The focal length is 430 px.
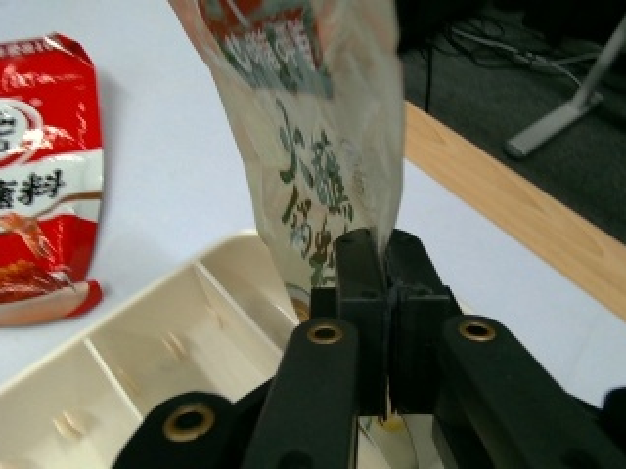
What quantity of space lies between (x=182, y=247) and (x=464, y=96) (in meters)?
1.44

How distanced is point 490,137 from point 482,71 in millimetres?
375

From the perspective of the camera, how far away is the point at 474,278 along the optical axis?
0.25 metres

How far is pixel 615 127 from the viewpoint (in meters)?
1.39

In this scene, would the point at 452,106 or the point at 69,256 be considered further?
the point at 452,106

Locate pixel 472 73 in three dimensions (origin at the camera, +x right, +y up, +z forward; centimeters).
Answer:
(59.5, 60.2, 154.5)

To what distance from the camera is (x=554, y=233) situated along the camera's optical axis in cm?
28.9

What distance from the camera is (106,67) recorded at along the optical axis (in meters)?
0.35

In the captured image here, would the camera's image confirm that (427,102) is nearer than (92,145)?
No

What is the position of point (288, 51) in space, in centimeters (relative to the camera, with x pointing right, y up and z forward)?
(-0.5, 4.0, 9.3)

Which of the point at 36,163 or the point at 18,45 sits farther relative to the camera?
the point at 18,45

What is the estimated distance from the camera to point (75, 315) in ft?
0.74

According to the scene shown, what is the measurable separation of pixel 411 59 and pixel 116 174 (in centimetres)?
151.3

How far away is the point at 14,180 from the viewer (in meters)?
0.27

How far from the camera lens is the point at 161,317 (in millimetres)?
191

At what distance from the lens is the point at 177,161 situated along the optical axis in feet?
0.97

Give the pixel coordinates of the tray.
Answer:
[118,372]

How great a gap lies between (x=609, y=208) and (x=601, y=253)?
3.674 ft
